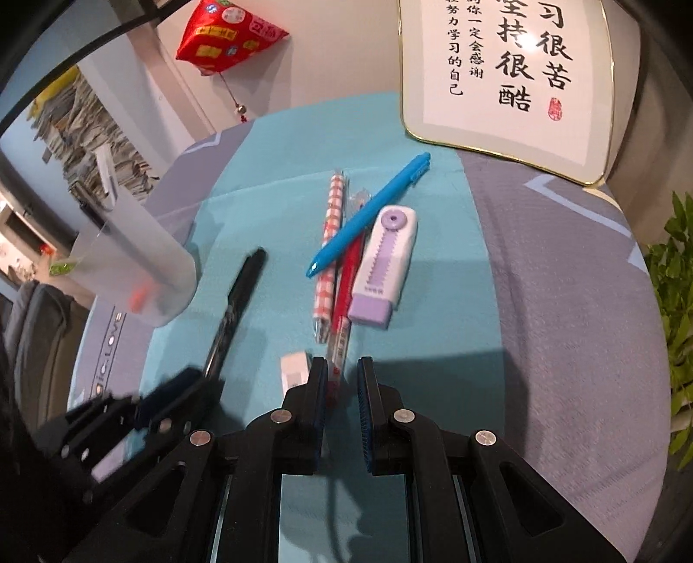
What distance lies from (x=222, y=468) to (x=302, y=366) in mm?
73

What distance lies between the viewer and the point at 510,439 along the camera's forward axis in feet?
0.32

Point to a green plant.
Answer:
(676, 282)

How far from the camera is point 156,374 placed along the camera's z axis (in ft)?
0.53

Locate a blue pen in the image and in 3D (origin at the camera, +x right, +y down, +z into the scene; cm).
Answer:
[368,212], at (1.5, -5.1, 15.8)

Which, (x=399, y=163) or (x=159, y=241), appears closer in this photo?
(x=159, y=241)

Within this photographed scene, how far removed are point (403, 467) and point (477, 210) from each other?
0.521ft

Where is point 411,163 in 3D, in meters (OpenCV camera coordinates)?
(0.050, -0.098, 0.178)

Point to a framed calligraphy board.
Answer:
(511, 65)

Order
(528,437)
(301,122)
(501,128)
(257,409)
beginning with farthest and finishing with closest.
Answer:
1. (301,122)
2. (501,128)
3. (257,409)
4. (528,437)

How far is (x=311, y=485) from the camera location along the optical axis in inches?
4.28

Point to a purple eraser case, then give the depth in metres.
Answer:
[386, 260], 0.140 metres

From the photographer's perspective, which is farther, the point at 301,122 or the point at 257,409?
the point at 301,122

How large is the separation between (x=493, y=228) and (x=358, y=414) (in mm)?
138

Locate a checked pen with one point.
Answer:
(331, 234)

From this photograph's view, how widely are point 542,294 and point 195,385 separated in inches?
8.04

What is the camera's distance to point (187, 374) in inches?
5.40

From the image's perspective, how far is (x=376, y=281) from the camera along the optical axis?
0.14 m

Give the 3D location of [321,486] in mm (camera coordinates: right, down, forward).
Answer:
(-11, 94, 107)

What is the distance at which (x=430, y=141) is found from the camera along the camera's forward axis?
0.20 meters

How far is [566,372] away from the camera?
0.10 metres

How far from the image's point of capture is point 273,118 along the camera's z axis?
30.9 cm

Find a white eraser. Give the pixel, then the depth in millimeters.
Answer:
(295,368), 130 millimeters
